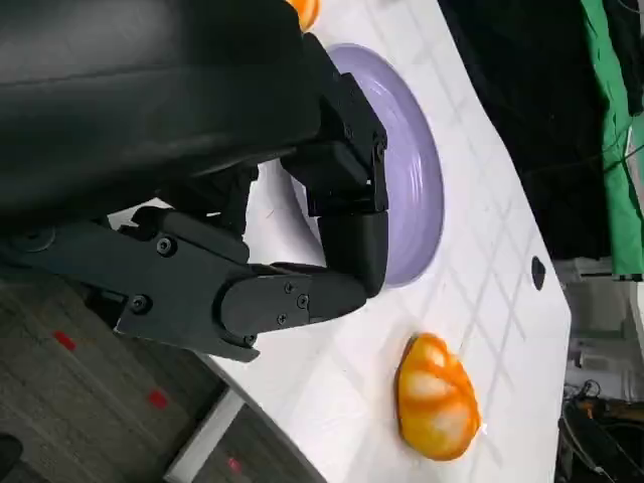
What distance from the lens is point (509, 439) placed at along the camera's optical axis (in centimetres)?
51.1

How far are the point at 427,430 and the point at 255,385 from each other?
0.533 feet

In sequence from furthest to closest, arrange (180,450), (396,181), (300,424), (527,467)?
(180,450) > (527,467) > (396,181) > (300,424)

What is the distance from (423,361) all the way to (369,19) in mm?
328

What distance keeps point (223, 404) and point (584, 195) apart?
1.055m

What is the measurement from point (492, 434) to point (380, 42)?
465mm

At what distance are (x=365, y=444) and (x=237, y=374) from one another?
14.0 centimetres

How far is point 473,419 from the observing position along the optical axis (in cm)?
34.6

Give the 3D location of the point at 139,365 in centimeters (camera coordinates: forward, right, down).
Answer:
(92.3, -44.1, 28.9)

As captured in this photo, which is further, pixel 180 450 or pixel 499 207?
pixel 180 450

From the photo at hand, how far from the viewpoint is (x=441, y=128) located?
1.535ft

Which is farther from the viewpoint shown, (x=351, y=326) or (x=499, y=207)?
(x=499, y=207)

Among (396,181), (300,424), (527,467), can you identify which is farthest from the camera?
(527,467)

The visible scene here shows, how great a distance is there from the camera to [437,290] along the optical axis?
1.376 feet

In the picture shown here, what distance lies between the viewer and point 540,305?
2.143 feet

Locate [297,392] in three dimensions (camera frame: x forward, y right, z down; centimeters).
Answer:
(27.1, -2.1, 10.3)

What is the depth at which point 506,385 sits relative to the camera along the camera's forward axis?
521mm

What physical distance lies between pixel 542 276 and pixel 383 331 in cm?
46.2

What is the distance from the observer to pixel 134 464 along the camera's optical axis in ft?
2.931

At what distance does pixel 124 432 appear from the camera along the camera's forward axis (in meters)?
0.887

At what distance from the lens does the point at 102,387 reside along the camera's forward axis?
86.5 cm

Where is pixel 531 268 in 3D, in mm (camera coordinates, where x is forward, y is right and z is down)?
(640, 332, 41)

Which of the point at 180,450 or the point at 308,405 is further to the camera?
the point at 180,450
